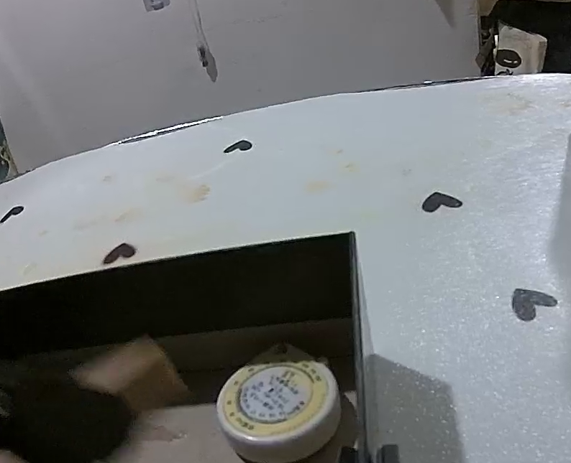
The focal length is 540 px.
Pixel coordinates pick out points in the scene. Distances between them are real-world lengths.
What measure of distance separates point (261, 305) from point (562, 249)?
18.0cm

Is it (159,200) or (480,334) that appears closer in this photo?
(480,334)

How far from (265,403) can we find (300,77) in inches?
39.61

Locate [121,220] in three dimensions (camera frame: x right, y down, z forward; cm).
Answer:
(-13.8, -1.2, 43.6)

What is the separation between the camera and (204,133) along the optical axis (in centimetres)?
56.4

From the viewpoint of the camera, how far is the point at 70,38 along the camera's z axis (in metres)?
1.10

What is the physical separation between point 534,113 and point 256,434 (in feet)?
1.33

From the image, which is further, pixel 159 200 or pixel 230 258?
pixel 159 200

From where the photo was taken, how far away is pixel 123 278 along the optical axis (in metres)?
0.22

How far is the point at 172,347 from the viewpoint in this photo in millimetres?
253

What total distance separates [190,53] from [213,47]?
1.97 inches

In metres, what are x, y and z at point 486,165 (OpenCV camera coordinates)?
(0.149, -0.054, 0.385)

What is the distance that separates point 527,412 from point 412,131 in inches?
12.25

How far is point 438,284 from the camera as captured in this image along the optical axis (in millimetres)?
281

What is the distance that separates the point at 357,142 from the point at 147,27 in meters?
0.82

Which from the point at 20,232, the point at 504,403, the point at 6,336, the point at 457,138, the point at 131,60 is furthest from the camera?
the point at 131,60

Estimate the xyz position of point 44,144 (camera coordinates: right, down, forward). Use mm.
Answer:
(-600, -233, 1227)

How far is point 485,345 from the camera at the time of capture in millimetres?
236

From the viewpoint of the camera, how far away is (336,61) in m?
1.11

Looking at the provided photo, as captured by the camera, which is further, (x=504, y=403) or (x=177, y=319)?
(x=177, y=319)

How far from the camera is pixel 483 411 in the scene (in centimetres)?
20.5

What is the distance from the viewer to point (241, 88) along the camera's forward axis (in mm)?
1152

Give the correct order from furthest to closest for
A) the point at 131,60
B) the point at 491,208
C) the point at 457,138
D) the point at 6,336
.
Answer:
the point at 131,60 > the point at 457,138 > the point at 491,208 > the point at 6,336
